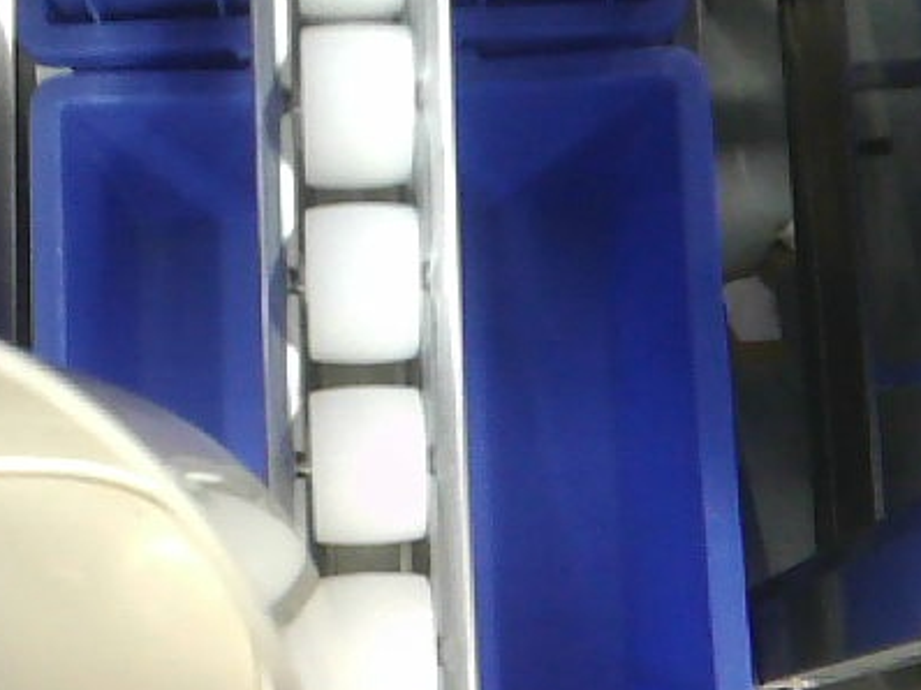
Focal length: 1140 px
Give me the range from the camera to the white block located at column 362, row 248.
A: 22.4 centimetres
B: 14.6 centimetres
A: 22.4 centimetres
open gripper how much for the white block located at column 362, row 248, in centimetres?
2.3 centimetres
